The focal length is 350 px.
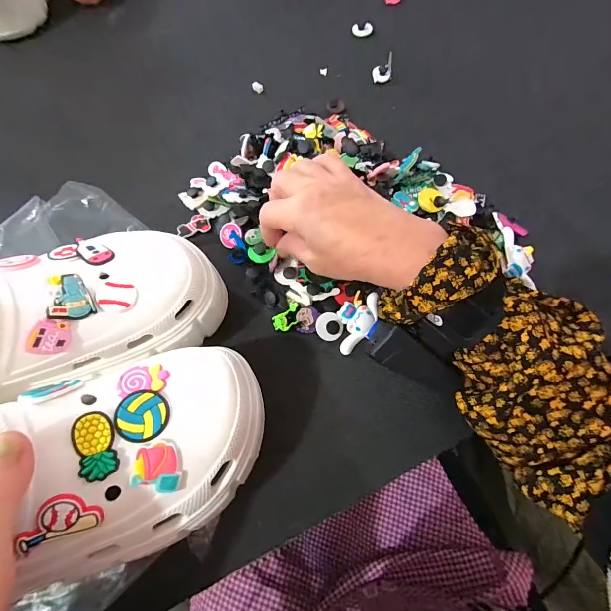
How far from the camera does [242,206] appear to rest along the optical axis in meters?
0.32

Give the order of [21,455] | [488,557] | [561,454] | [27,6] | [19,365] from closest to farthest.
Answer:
[21,455] < [19,365] < [561,454] < [488,557] < [27,6]

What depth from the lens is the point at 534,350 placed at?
0.690ft

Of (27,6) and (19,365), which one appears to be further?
(27,6)

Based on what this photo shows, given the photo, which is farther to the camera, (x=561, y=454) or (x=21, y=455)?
(x=561, y=454)

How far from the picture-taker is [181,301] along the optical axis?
241mm

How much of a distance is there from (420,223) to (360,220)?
4.2 centimetres

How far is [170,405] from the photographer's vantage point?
0.20 m

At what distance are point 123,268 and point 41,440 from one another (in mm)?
114

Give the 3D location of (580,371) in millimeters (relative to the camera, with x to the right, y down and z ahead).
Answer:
(177, 42, 222)

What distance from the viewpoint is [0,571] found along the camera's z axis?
0.14m

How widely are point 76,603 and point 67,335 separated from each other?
0.611ft

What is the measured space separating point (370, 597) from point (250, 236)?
0.42 m

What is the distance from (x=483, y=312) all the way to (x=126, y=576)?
295 millimetres

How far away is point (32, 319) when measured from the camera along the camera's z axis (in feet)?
0.65

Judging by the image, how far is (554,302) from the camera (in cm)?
23.7

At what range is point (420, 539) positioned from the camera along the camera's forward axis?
0.44 meters

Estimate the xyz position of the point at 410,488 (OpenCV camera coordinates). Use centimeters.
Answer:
(14.2, 24.8, 46.9)

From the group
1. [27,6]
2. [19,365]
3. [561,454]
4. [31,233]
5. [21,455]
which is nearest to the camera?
[21,455]

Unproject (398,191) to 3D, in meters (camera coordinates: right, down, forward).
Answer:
(0.089, -0.109, 0.331)

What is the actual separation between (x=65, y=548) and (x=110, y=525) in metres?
0.02

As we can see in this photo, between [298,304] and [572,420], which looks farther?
[298,304]

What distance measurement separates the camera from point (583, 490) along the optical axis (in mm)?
215
